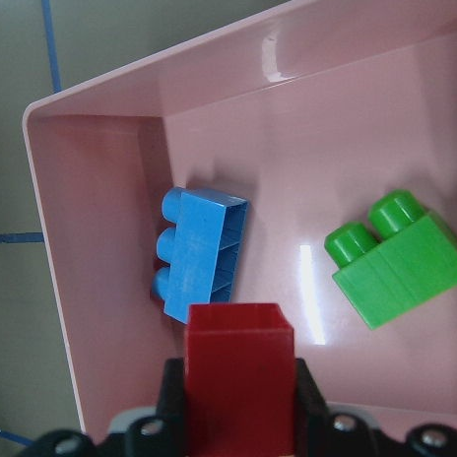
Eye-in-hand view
**Question:** what's the side-to-side gap from the fingers to the blue block seen at 200,247
**Answer:** 1.3 cm left

**Question:** Moving forward 37 cm along where it's aimed, does the hand stay short of the blue block seen at 200,247?
**Answer:** no

**Question:** Which direction along the image's vertical axis must the gripper shift to point at the blue block seen at 200,247?
**Answer:** up

**Question:** How close are the fingertips to the red block seen at 239,380, distance-wise?
**Answer:** 2.8 cm

